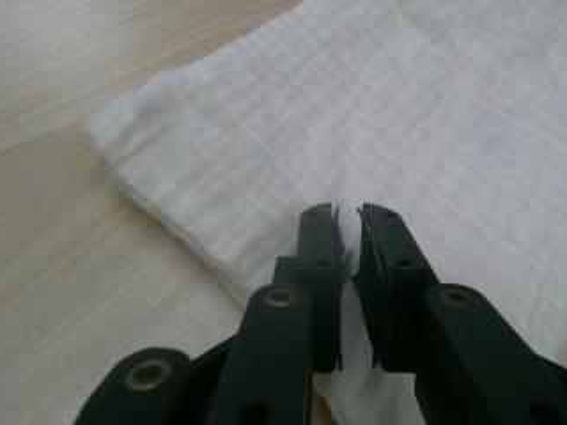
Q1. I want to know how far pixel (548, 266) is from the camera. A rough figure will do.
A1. 11 cm.

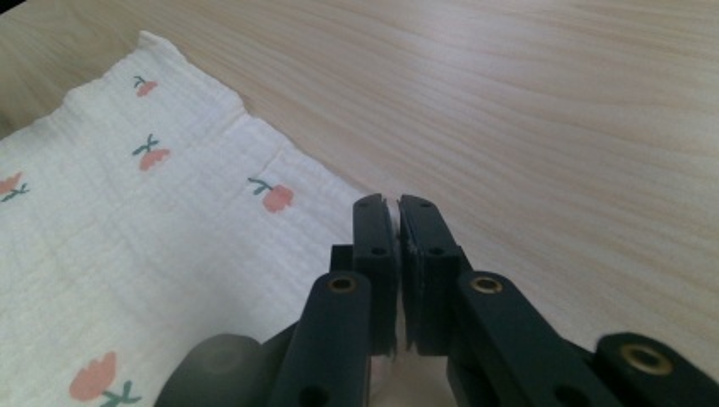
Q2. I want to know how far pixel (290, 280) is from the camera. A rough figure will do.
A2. 14 cm.

